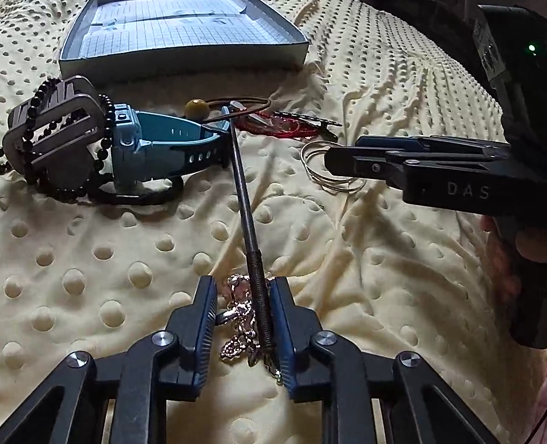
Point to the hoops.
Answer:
(321, 169)

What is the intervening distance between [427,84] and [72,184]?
0.446 m

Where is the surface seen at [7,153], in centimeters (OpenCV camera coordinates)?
(-13.6, -3.5, 9.4)

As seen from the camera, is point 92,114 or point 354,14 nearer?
point 92,114

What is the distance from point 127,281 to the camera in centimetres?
10.4

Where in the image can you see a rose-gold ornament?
[241, 316]

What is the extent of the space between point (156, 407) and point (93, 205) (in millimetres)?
110

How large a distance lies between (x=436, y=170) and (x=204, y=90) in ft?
0.635

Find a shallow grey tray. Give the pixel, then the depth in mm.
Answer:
(183, 54), 204 mm

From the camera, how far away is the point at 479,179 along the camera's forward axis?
97 millimetres

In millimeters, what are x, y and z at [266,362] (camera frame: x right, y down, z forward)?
(-1, 53, 98)

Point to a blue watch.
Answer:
(155, 141)

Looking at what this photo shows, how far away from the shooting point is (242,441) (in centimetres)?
7.7

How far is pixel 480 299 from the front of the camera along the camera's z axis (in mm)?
146

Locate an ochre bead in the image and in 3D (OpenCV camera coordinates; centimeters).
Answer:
[198,106], at (-5.1, -8.1, 18.2)

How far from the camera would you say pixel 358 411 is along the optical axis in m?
0.052

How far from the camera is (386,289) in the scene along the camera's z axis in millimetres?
134

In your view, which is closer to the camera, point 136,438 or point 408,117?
point 136,438

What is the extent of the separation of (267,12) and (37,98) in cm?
33.5

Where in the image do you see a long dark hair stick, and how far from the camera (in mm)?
[244, 187], 146 mm

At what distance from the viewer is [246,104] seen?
22.2cm

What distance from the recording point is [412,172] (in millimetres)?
114

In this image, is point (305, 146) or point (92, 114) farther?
point (305, 146)
